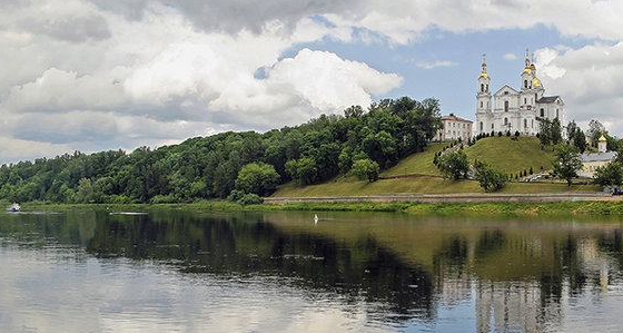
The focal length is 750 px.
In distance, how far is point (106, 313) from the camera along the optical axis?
29.7 meters

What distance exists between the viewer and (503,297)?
1410 inches

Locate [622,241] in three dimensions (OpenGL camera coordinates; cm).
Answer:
(2890, -712, -7360)

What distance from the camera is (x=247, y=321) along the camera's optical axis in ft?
93.7

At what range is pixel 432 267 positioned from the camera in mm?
48089

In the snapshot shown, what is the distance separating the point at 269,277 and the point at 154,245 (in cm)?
2803

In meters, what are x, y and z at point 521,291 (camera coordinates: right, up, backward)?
(10.22, -6.20, -38.02)

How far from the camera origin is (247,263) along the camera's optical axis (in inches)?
2013

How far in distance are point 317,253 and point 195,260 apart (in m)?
10.3

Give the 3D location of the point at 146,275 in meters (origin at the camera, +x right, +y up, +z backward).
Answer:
(-9.86, -6.50, -43.37)

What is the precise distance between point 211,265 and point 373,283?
13.6 meters

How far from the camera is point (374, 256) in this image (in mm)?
55705

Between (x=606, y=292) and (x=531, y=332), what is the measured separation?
1263cm

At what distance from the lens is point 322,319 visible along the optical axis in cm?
2929

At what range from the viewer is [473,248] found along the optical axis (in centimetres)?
6335

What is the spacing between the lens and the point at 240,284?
39580mm
